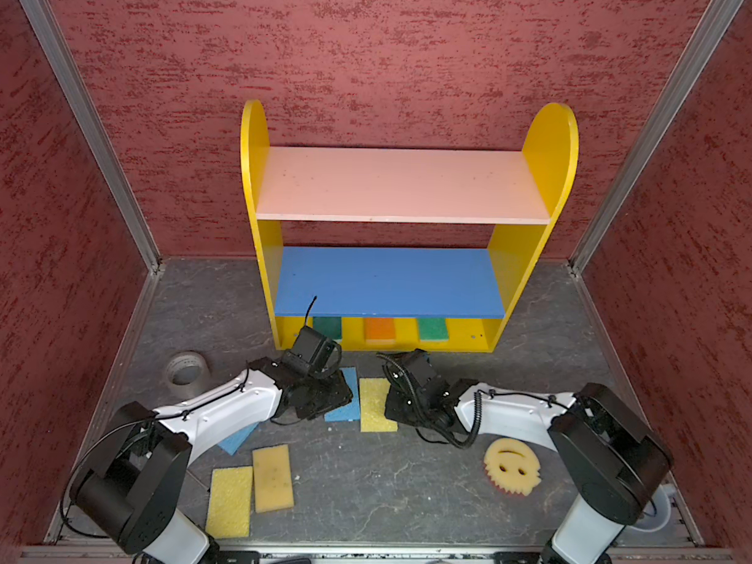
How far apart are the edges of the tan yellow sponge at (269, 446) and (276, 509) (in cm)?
11.4
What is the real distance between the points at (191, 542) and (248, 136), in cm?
58.9
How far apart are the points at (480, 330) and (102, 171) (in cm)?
96.0
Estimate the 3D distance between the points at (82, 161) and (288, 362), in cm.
66.5
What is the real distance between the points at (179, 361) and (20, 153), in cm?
49.0
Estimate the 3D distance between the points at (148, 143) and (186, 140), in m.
0.089
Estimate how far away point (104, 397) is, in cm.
102.3
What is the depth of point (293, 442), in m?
0.909
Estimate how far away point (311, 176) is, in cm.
80.5
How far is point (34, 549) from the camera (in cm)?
79.9
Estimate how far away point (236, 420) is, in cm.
56.1
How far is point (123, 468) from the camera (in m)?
0.475
